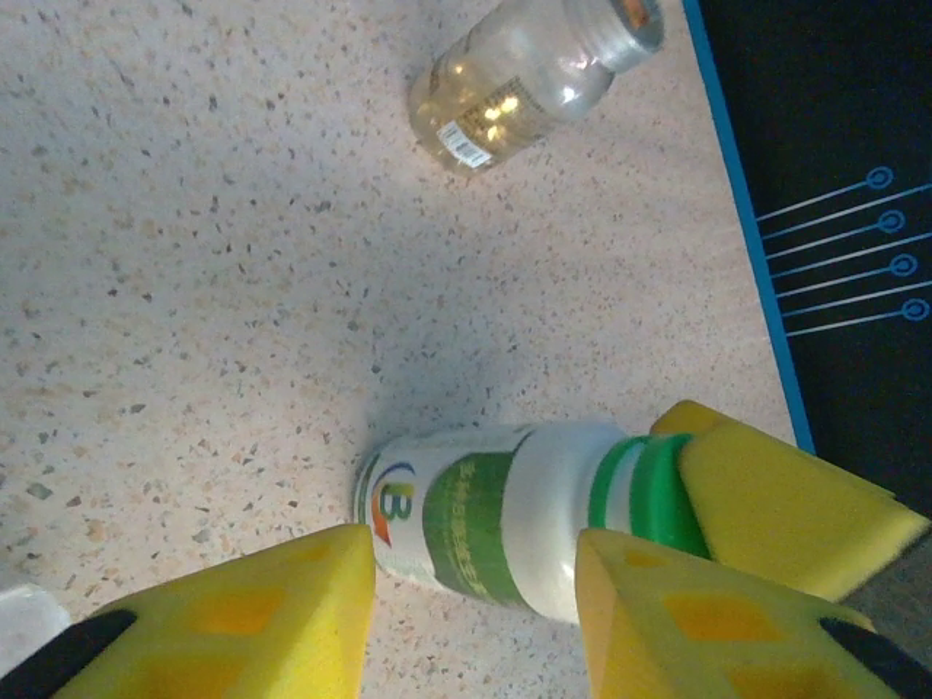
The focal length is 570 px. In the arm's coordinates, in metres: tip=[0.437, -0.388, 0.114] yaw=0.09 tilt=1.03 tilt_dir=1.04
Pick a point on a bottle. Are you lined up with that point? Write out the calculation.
Bottle: at (476, 513)
Where the gripper would land if lowered straight down: (237, 541)
Gap right in the picture ≈ 0.035 m
Gap up in the picture ≈ 0.008 m
Picture right, in the arm's axes = (cos(yaw), sin(yaw)) = (cos(0.09), sin(0.09)) = (0.996, 0.090)
Picture up, in the arm's axes = (-sin(yaw), cos(yaw)) = (-0.090, 0.996)
Move = gap right × picture right + gap up × picture up = 0.035 × (0.996, 0.090) + 0.008 × (-0.090, 0.996) = (0.034, 0.011) m
New position = tip + move = (0.437, -0.388) + (0.034, 0.011) = (0.471, -0.377) m
Length of the move = √(0.034² + 0.011²) = 0.036 m
Lined up (within 0.02 m)? 0.036 ≥ 0.02, so no
